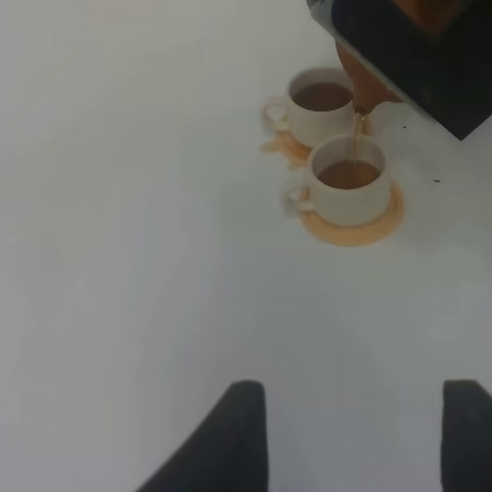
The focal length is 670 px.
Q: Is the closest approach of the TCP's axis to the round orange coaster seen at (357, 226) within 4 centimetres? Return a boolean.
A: False
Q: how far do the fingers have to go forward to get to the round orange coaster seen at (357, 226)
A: Around 24 centimetres forward.
